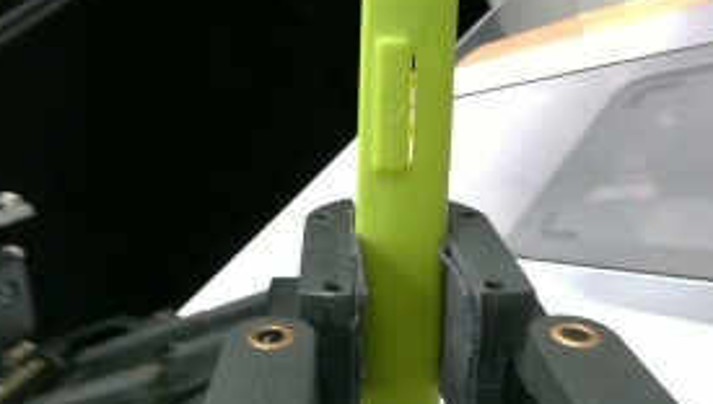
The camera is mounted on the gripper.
Given 70 centimetres, is point (167, 208) nearer the camera than that? Answer: No.
What's the depth of point (527, 262) in this frame? Answer in a sentence. Answer: The camera is 28.0 centimetres from point (527, 262).
In terms of distance from the camera, does point (270, 213) exceed point (504, 337)? Answer: Yes.
How far from the camera would you say point (405, 369) is? Tell me briefly. Answer: Looks like 9.3 centimetres.
Point (45, 389) and point (620, 350): which of them is farther from the lens? Tell me briefly. Answer: Looks like point (45, 389).
Kindly provide the distance between point (270, 213) and point (45, 389). Tell me briefly. Answer: 126.9 centimetres
